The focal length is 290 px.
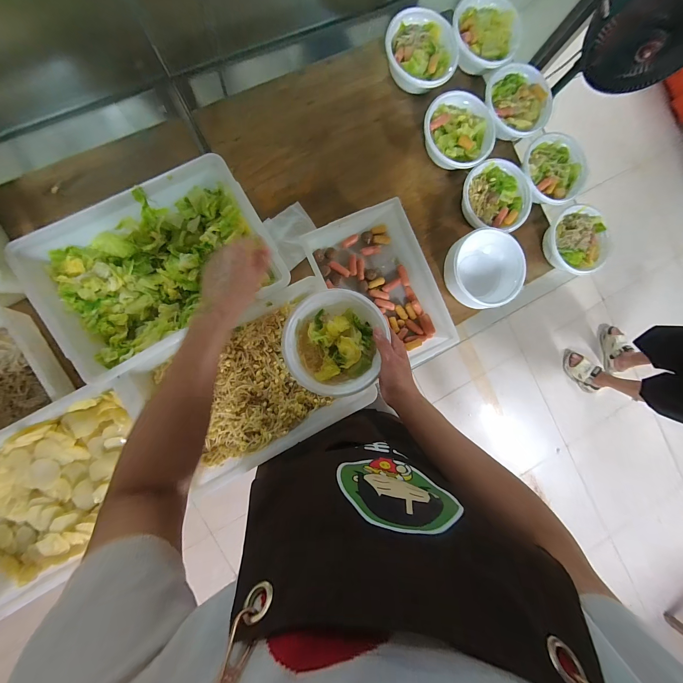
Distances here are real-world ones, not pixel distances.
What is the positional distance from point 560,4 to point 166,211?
1.65 metres

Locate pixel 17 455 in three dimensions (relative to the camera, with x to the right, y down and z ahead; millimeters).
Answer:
(-592, 209, 534)

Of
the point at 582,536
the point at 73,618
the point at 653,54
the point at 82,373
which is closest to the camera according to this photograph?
the point at 73,618

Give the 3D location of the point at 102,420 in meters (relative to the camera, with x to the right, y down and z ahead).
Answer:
(-0.452, 0.150, 0.552)

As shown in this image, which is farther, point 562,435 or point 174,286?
point 562,435

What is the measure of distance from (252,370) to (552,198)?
2.674ft

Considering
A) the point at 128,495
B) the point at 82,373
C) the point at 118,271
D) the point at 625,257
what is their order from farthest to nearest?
1. the point at 625,257
2. the point at 118,271
3. the point at 82,373
4. the point at 128,495

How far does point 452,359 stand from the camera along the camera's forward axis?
1637 millimetres

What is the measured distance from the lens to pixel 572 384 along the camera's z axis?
1715 millimetres

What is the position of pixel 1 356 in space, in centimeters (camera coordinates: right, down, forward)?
(-70.0, 3.1, 60.2)

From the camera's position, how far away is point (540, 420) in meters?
1.76

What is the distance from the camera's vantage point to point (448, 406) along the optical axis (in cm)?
168.8

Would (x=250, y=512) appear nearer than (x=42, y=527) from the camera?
Yes

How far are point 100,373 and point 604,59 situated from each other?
134.2 centimetres

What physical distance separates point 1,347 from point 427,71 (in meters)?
1.09

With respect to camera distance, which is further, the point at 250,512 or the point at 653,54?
the point at 653,54

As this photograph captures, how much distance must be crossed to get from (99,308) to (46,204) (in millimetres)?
293

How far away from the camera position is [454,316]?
769 millimetres

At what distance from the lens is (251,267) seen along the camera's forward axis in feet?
1.22

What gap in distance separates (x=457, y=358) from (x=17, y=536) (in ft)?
5.55

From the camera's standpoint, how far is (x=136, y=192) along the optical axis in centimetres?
54.6

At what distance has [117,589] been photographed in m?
0.20

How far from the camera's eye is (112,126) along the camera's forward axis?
56.78 inches
